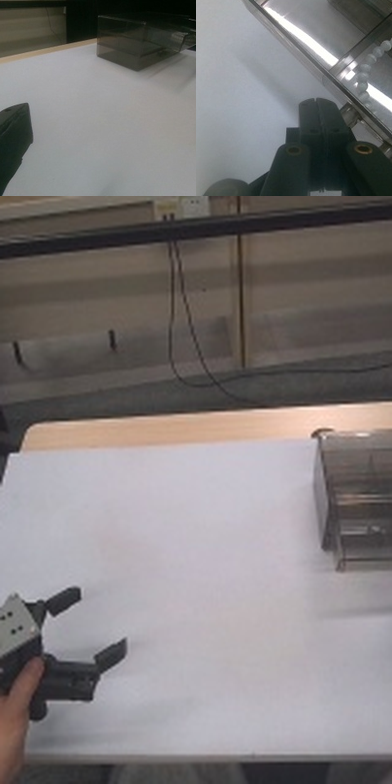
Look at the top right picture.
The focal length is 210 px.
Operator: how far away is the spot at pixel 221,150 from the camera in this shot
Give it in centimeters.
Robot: 19.1 centimeters
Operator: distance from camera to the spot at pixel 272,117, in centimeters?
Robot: 19.2 centimeters
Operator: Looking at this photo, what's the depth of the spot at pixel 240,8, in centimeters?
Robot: 23.0 centimeters
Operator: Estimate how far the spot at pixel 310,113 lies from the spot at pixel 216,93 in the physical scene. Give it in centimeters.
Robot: 14.1 centimeters
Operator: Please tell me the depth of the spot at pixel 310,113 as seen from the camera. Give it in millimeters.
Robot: 94 millimeters
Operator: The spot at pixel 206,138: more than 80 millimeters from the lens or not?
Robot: yes
